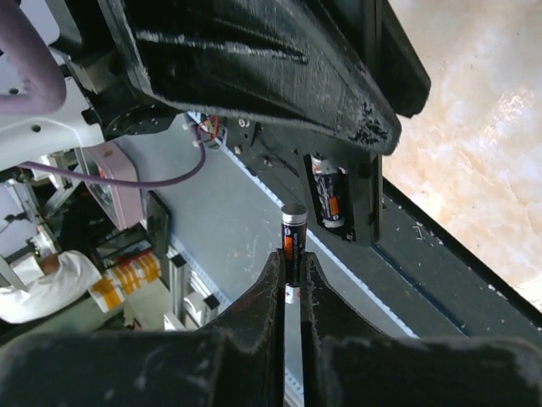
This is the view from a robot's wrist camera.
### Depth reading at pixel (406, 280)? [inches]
14 inches.

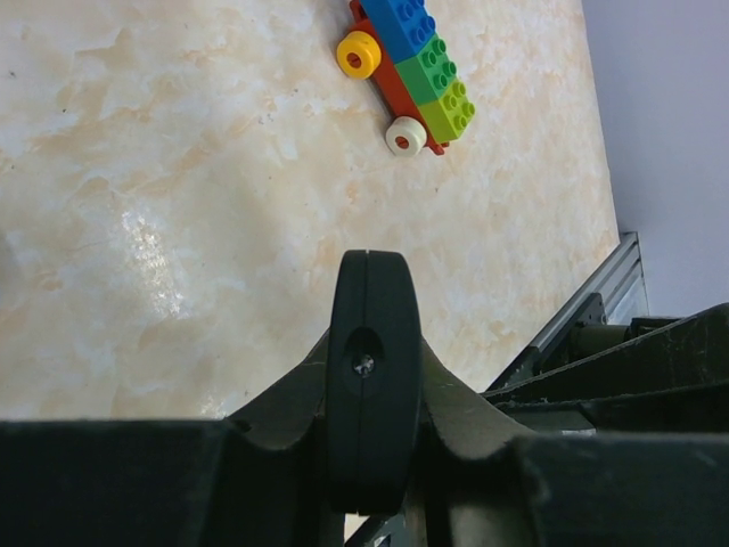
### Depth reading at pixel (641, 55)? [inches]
27 inches.

